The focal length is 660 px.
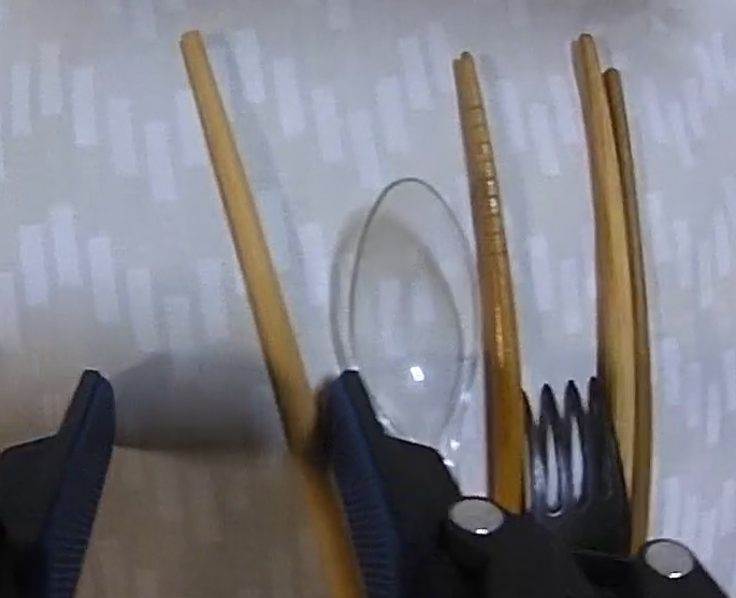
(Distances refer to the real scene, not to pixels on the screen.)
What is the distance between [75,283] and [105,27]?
5.4 cm

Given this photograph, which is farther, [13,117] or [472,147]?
[472,147]

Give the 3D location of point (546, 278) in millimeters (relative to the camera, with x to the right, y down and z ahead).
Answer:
(39, -4, 142)

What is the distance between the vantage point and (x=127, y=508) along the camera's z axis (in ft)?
0.403

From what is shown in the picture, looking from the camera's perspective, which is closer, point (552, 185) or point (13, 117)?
point (13, 117)

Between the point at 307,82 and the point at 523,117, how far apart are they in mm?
49

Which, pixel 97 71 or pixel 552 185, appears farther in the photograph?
pixel 552 185

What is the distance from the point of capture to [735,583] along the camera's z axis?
158 mm

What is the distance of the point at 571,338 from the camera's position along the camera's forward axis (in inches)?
5.65

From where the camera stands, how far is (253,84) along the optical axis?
12.8 centimetres

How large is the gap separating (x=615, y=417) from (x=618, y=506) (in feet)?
0.071

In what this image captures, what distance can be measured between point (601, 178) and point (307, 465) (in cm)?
9.0

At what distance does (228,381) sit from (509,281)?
2.45 inches

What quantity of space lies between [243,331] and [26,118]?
0.062 metres

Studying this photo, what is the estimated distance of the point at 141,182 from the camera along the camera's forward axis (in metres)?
0.123

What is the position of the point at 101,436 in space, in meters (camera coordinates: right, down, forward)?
(-0.045, 0.025, 0.106)

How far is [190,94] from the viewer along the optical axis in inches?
4.93

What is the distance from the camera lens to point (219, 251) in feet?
0.416

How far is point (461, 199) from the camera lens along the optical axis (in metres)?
0.138

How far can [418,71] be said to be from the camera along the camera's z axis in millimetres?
136

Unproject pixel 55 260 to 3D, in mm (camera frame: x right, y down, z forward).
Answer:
(-61, -7, 119)
